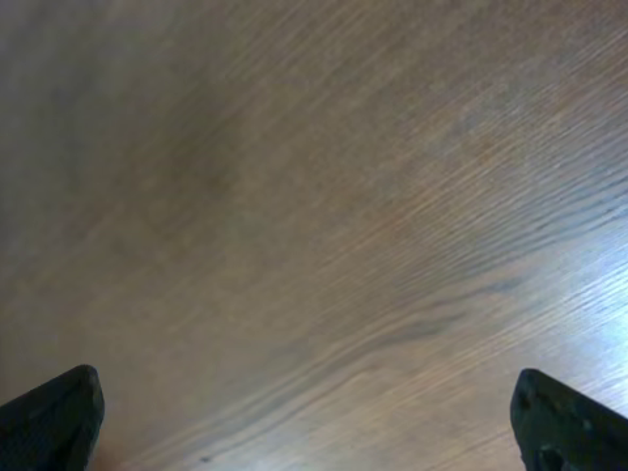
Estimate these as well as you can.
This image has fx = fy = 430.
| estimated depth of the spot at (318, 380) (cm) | 27.4 |
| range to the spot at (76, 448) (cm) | 8.4 |
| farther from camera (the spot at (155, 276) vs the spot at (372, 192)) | spot at (155, 276) |
